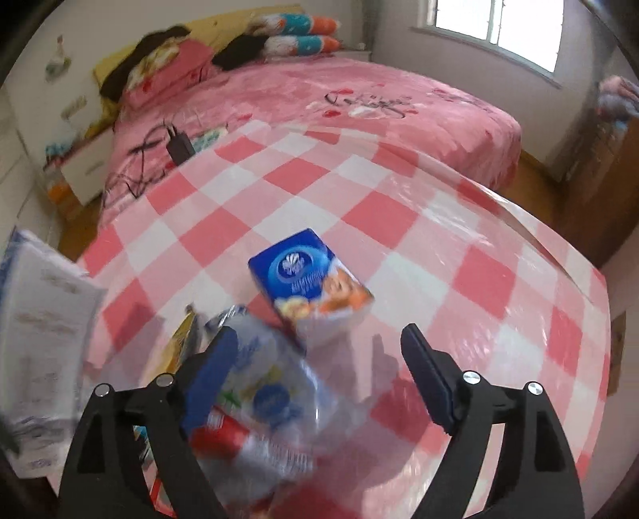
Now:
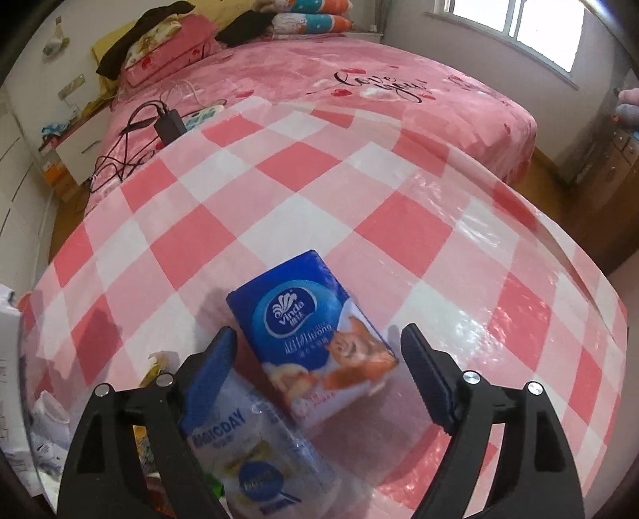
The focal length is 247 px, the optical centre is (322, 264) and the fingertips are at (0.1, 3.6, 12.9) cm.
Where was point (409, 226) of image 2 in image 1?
[384, 214]
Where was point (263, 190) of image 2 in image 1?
[270, 194]
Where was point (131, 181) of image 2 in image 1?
[155, 191]
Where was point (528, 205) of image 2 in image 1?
[492, 194]
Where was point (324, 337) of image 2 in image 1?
[319, 279]
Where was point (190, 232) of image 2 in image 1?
[213, 226]
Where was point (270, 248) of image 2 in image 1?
[278, 233]
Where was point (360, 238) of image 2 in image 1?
[345, 224]
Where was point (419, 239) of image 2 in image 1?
[392, 222]
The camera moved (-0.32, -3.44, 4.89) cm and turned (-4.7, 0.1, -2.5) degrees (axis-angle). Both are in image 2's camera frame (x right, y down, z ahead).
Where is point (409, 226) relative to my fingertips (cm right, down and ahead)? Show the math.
Match in image 1: (384, 214)
Lens distortion: small
Corrected for the turn = (384, 214) rotated by (4.7, -0.1, 2.5) degrees = (387, 195)
Disparity in y = 195 − 226 = -31 px
Pixels from centre = 195 − 264 = -69 px
Depth = (focal length × move down − pixels from centre × move ahead) ÷ disparity = (247 × (-3.44) − (-69) × 4.89) ÷ (-31) = (-849.68 − (-337.41)) ÷ (-31) = -512.27 ÷ (-31) = 16.5 cm
Right of the camera ≈ 6.2 cm
Down from the camera ≈ -2.7 cm
Offset = (right, down, depth) − fingertips = (6.2, -2.7, 16.5) − (0.1, 3.6, 12.9) = (6.1, -6.3, 3.6) cm
Between the fingers? no
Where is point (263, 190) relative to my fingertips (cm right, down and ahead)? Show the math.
Match in image 1: (270, 194)
Lens distortion: small
Corrected for the turn = (270, 194) rotated by (4.7, -0.1, 2.5) degrees = (272, 169)
Disparity in y = 169 − 190 = -21 px
Pixels from centre = 169 − 264 = -95 px
Depth = (focal length × move down − pixels from centre × move ahead) ÷ disparity = (247 × (-3.44) − (-95) × 4.89) ÷ (-21) = (-849.68 − (-464.55)) ÷ (-21) = -385.13 ÷ (-21) = 18.3 cm
Right of the camera ≈ -4.6 cm
Down from the camera ≈ -5.8 cm
Offset = (right, down, depth) − fingertips = (-4.6, -5.8, 18.3) − (0.1, 3.6, 12.9) = (-4.7, -9.4, 5.4) cm
Between the fingers? no
